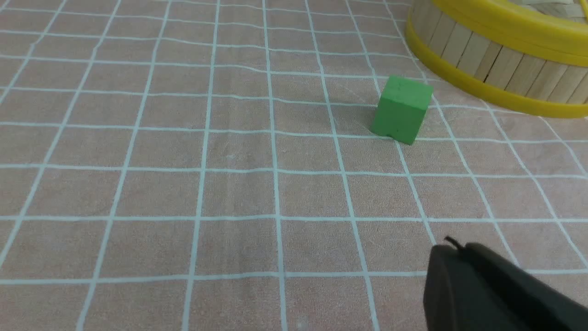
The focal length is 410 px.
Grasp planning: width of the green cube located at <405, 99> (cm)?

About 3.3 cm

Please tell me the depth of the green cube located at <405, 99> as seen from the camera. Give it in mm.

About 297 mm

